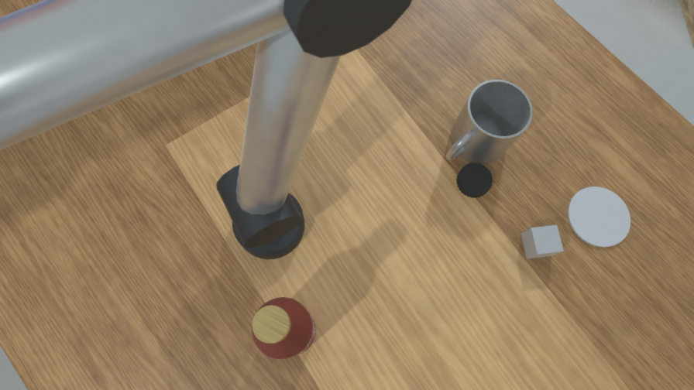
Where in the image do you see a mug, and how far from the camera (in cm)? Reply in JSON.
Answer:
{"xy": [493, 116], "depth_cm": 70.4}

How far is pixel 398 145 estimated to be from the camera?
0.69 meters

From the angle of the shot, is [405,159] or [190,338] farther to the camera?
[405,159]

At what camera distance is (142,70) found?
0.23 m

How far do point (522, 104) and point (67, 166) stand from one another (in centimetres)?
63.0

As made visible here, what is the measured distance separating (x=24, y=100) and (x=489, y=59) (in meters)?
0.66

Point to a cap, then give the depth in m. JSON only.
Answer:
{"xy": [474, 180], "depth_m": 0.662}

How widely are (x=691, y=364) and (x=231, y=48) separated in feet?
2.27

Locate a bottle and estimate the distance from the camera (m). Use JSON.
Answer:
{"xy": [278, 326], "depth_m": 0.388}

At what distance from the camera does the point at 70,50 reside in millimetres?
213

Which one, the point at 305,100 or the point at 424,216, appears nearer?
the point at 305,100

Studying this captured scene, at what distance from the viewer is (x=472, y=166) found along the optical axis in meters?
0.67

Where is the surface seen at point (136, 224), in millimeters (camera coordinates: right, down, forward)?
(-285, 40, 645)

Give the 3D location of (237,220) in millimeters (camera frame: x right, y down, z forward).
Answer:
(-119, 28, 515)

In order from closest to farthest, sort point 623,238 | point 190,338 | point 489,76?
point 190,338, point 623,238, point 489,76

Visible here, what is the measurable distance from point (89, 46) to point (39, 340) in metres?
0.53

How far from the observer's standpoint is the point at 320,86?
312mm

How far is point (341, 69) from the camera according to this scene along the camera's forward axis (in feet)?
2.38

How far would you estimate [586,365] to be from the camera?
0.61 m

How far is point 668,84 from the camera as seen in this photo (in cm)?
153.2

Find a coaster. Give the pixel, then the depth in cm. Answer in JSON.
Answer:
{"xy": [599, 217], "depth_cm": 66.5}
